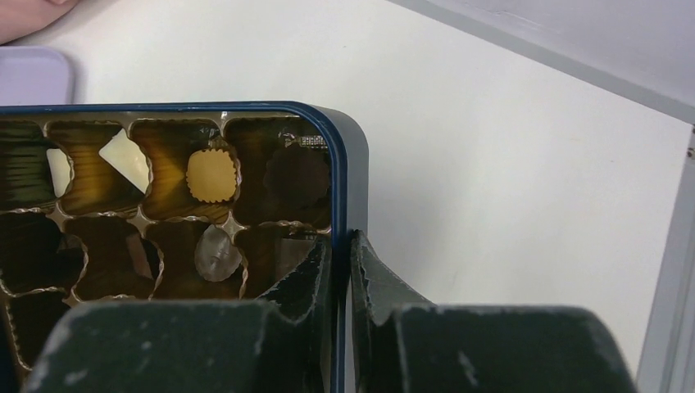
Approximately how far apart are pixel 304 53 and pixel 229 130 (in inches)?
10.08

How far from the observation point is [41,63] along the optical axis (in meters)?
0.35

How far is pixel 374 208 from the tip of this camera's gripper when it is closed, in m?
0.18

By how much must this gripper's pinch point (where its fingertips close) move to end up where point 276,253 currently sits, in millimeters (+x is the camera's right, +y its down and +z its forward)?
(-29, 8, 8)

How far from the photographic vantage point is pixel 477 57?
0.37m

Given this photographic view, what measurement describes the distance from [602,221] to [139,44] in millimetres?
491

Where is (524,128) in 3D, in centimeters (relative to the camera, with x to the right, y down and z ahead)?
(18.0, -7.0, 35.3)

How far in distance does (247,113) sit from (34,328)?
158 millimetres

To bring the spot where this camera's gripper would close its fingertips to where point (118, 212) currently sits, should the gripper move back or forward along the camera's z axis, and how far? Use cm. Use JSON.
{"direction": "forward", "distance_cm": 2.1}

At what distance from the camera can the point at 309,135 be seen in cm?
14.9

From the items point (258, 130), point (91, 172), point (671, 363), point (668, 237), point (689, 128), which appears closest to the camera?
point (258, 130)

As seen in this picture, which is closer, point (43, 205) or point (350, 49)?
point (43, 205)

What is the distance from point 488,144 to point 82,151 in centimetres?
32.3

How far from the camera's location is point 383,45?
372 mm

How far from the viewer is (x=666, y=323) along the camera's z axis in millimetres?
317

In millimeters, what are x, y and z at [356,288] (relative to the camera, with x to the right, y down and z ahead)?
(3, 22, 86)

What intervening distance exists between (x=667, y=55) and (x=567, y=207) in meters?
0.18

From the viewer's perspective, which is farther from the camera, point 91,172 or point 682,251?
point 682,251

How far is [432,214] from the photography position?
329 mm

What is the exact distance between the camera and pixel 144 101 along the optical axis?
1.142 ft

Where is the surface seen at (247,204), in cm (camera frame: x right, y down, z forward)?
(-4.2, 0.3, 15.3)

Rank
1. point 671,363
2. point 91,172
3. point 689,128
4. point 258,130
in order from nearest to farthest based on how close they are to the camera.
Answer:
point 258,130 < point 91,172 < point 671,363 < point 689,128

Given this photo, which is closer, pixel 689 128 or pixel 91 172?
pixel 91 172

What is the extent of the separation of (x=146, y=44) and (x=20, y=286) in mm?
282

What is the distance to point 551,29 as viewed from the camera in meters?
0.37

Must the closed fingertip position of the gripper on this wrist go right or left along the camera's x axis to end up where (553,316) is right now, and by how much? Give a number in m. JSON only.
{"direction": "right", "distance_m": 0.021}

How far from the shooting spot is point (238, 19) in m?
0.37
